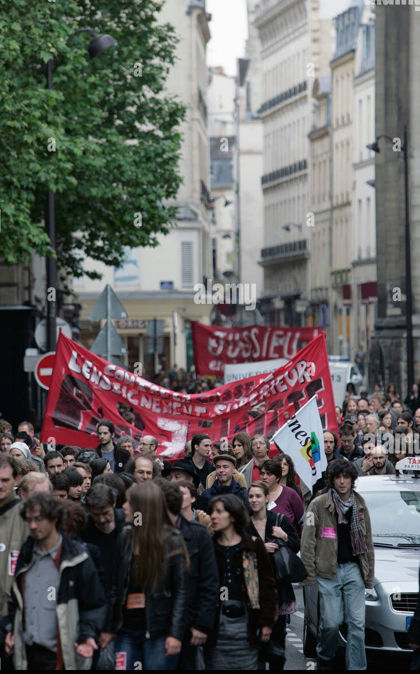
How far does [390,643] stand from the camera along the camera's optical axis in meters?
11.2

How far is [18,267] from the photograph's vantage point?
3262 centimetres

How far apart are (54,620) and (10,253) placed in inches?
641

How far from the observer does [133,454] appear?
15.1m

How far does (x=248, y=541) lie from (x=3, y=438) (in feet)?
26.7

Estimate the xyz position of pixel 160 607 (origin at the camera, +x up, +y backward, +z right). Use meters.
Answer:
(-1.48, -8.62, -0.27)

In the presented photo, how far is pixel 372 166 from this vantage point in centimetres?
7772

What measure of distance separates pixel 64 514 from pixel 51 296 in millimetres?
16045

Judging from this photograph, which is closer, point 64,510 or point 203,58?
point 64,510

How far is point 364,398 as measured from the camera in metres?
28.2

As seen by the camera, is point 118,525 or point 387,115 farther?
point 387,115

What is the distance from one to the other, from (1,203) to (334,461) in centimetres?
1351

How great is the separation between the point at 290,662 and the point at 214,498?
337cm

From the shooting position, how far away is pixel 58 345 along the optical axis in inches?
653

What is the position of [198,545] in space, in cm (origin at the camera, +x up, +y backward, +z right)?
(-116, -875, -7)

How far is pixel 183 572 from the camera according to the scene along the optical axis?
8593 mm

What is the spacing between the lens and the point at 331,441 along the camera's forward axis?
15.7 m

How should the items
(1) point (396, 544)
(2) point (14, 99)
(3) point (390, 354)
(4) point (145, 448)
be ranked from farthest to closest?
1. (3) point (390, 354)
2. (2) point (14, 99)
3. (4) point (145, 448)
4. (1) point (396, 544)

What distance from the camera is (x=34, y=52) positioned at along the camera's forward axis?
2419 centimetres

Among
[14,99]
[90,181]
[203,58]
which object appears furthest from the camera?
[203,58]

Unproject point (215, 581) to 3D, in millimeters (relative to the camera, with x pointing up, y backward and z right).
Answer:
(-1348, -8654, 30)

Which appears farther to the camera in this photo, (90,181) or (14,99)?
(90,181)

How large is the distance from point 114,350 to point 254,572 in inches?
561
